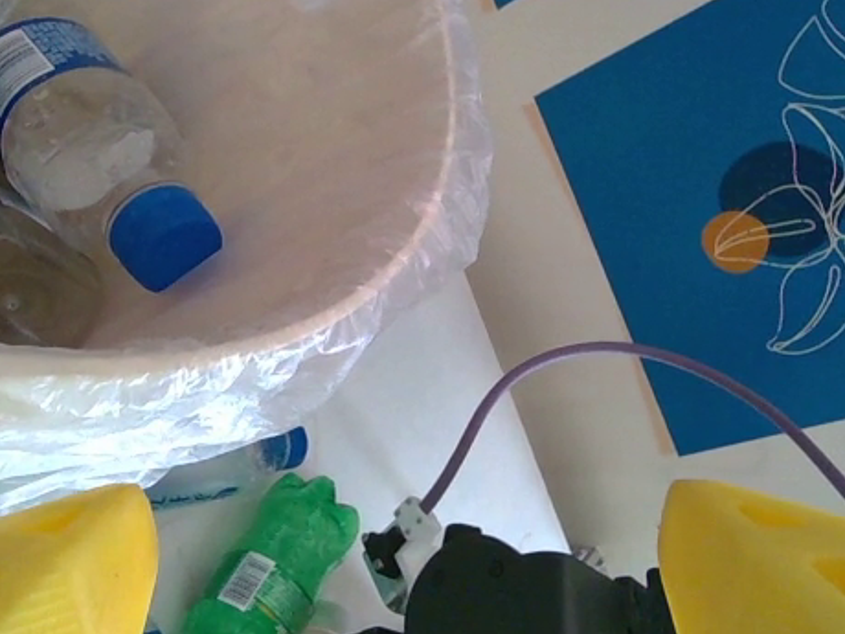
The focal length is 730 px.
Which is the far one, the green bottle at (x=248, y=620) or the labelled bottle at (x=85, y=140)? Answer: The green bottle
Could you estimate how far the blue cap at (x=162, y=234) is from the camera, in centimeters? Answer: About 21.6 centimeters
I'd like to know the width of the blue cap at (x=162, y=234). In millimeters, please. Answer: About 29 millimeters
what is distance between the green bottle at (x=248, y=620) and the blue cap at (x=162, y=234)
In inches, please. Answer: About 10.0 inches
